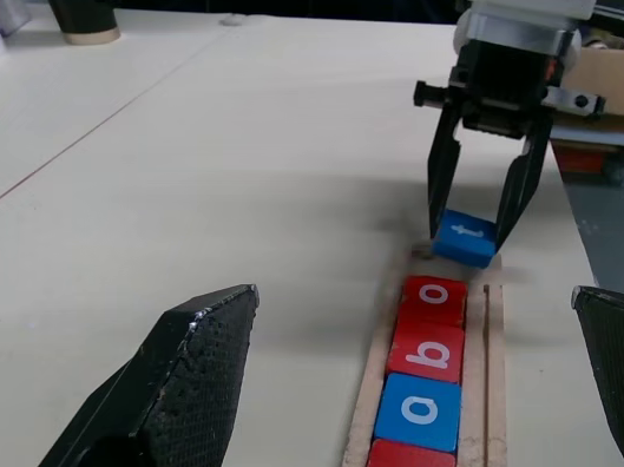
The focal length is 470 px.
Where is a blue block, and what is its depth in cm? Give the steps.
Pixel: (419, 408)
Edge pixels: (380, 404), (458, 419)
Apparent size = sqrt((458 - 380)^2 + (419 - 404)^2) = 79 px
Real size: about 3.1 cm
Depth = focal length * real size / apparent size = 470 * 3.1 / 79 = 18.4 cm
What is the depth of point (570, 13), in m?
0.181
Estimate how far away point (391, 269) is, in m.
0.262
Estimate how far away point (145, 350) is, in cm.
6.7
